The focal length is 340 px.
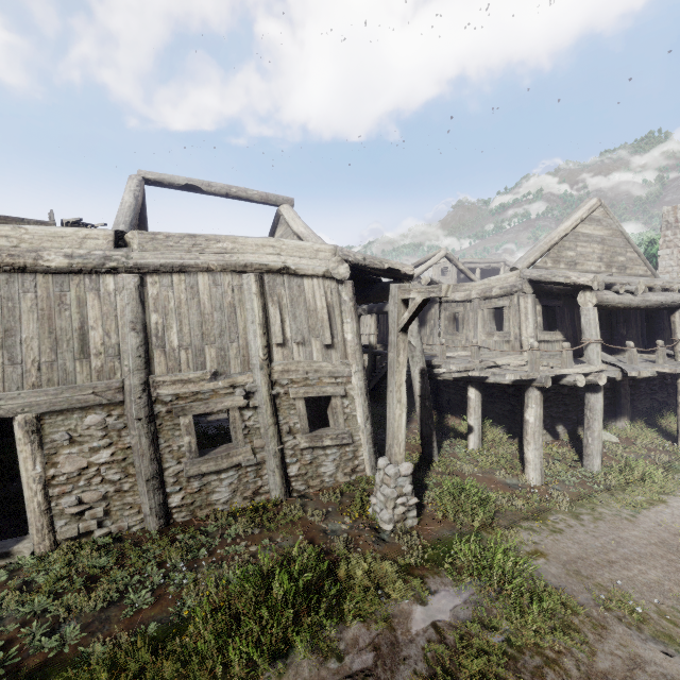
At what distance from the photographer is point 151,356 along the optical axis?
674cm

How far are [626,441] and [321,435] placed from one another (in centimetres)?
1126

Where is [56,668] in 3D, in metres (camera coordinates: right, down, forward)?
(-3.32, 3.86, 3.99)

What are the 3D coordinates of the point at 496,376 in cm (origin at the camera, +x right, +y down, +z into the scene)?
(449, 105, 973)

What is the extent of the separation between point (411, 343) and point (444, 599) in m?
5.97

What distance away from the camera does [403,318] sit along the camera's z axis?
645 centimetres

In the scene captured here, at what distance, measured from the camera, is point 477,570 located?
5.48m

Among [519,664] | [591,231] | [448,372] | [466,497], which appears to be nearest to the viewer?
[519,664]

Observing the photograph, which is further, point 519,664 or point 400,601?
point 400,601

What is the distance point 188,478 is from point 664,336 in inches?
759

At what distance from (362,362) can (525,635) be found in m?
5.73

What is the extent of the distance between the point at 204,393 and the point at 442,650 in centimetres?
577

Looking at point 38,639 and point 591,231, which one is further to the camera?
point 591,231

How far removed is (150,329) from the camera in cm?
675

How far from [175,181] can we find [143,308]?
21.5 ft

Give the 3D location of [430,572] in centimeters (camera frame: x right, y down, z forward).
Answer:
(146, 373, 546)

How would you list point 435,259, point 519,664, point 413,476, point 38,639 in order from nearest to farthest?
point 519,664, point 38,639, point 413,476, point 435,259

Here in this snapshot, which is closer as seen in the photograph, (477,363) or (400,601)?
(400,601)

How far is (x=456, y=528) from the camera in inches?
267

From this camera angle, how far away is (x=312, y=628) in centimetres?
438

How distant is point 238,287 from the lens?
7547mm

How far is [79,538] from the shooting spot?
6.19m

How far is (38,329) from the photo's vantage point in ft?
19.8
